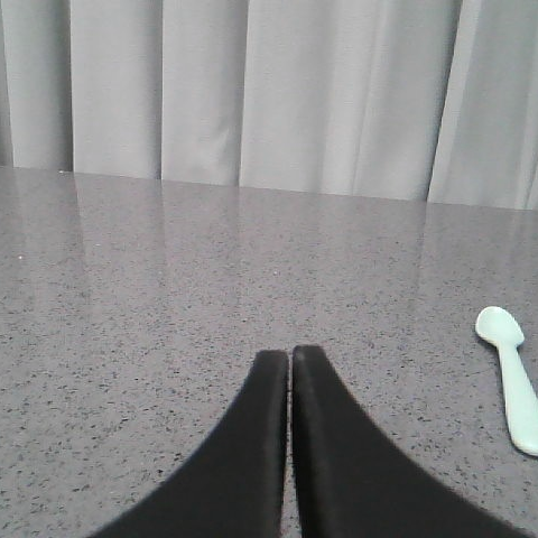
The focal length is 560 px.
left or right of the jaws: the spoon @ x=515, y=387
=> right
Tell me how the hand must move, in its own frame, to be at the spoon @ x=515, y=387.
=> right: 14.2 cm, down: 13.2 cm, forward: 18.0 cm
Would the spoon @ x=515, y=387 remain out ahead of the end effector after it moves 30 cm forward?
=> no
